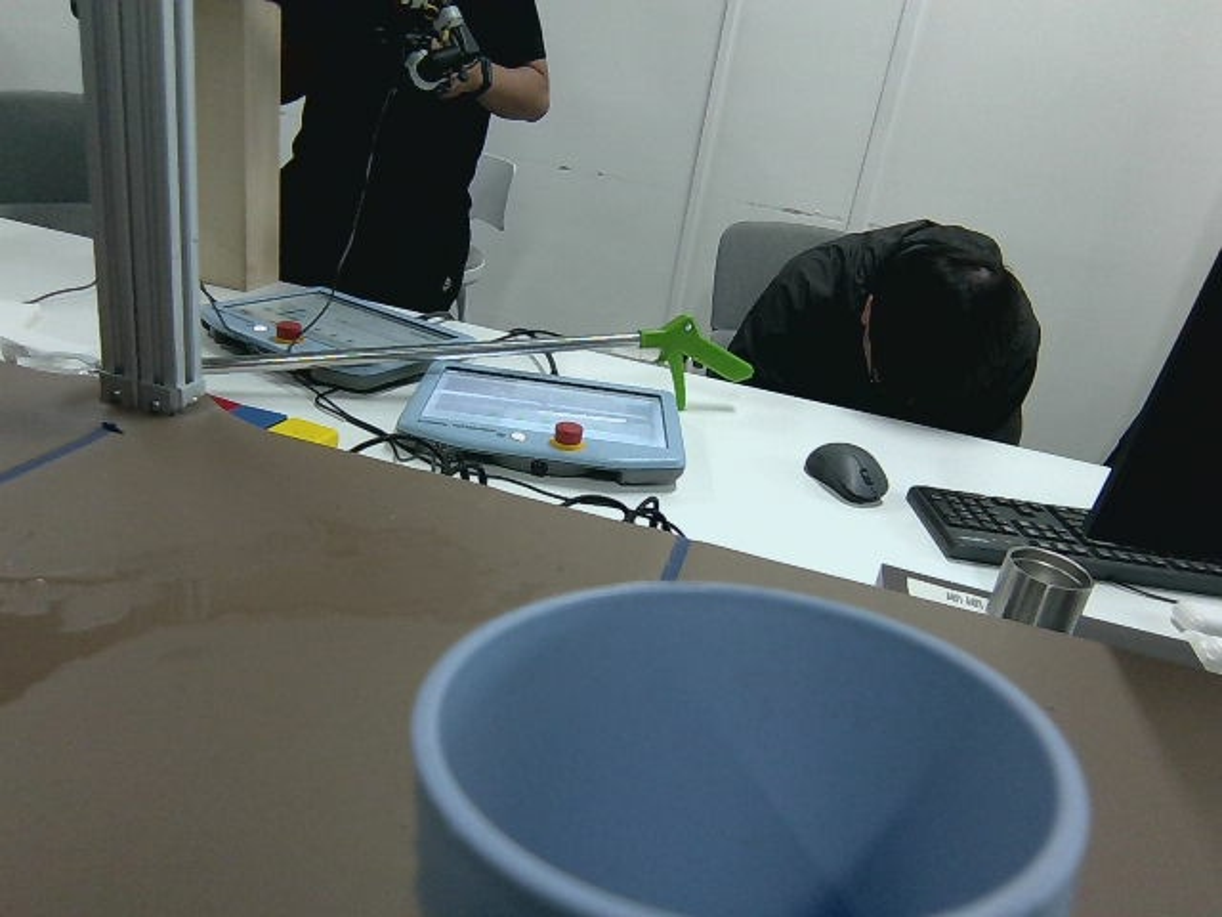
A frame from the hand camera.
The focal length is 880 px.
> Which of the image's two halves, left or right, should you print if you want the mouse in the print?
right
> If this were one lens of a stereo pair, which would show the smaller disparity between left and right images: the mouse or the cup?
the mouse
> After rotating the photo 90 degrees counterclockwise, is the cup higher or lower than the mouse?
higher
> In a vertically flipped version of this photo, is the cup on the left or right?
right
